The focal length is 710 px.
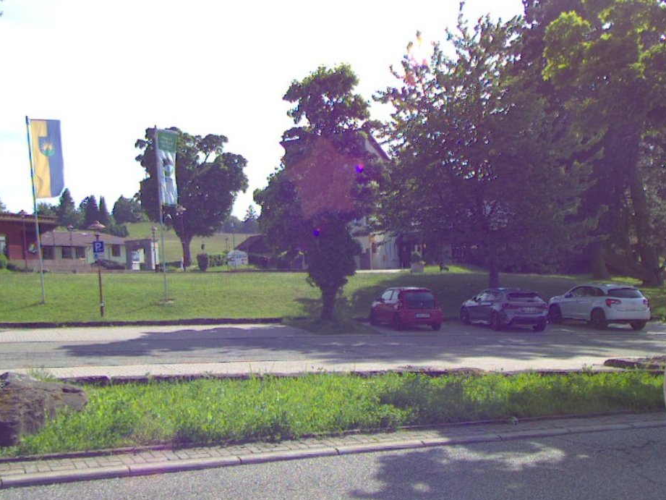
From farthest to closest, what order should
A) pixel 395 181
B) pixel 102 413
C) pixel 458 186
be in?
pixel 458 186 > pixel 395 181 > pixel 102 413

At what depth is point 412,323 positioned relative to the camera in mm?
25785

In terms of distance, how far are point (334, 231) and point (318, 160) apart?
2.82 metres

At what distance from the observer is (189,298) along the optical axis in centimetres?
2946

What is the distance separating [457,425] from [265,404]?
2.10 meters

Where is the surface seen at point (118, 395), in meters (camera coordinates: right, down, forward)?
(-2.34, 1.52, 7.51)

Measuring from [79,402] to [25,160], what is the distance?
22.3m

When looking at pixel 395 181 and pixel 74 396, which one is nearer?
pixel 74 396

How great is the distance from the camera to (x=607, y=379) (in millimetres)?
10610

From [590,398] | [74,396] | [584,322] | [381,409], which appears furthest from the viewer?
[584,322]

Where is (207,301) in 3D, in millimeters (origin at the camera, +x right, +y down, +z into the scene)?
(-5253, 2066, 29295)

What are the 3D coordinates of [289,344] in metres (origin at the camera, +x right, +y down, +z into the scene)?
(-1.16, 2.38, 18.56)

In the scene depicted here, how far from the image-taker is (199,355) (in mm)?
15569

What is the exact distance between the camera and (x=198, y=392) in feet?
26.7

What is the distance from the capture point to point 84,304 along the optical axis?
27525 mm

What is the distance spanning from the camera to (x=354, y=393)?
8.53m

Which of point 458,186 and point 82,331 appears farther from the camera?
point 458,186

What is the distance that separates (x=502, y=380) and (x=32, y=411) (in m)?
6.53

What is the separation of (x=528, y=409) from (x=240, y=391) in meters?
3.49

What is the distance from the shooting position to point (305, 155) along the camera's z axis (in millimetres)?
26200

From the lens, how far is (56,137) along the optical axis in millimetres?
27717

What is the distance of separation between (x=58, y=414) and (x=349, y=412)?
3.00 metres

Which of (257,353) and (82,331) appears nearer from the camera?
(257,353)
